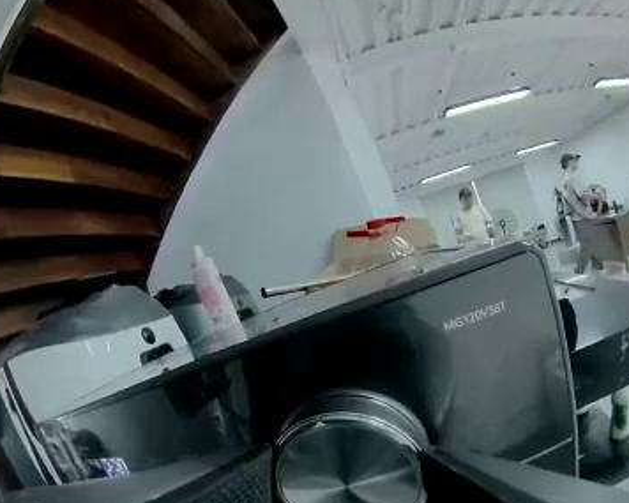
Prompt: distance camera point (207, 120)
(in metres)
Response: about 1.68 m

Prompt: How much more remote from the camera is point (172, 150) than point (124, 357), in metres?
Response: about 1.00 m

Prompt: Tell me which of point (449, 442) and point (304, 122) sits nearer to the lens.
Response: point (449, 442)

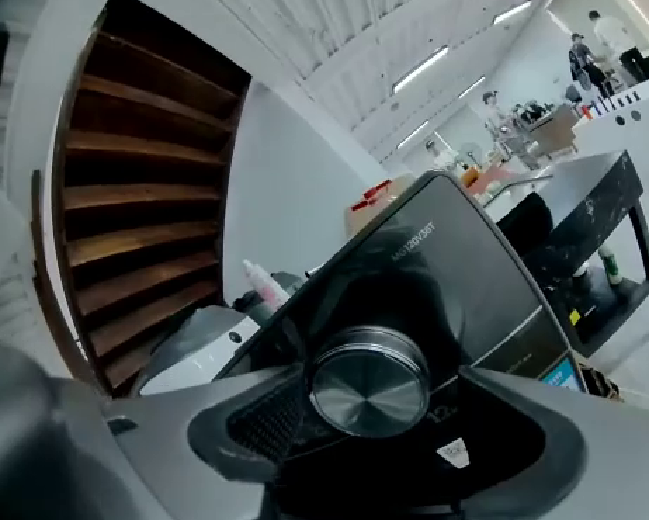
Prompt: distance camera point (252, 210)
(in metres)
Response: about 1.77 m

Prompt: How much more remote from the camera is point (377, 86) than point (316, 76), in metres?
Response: about 0.82 m

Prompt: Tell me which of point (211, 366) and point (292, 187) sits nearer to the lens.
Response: point (211, 366)

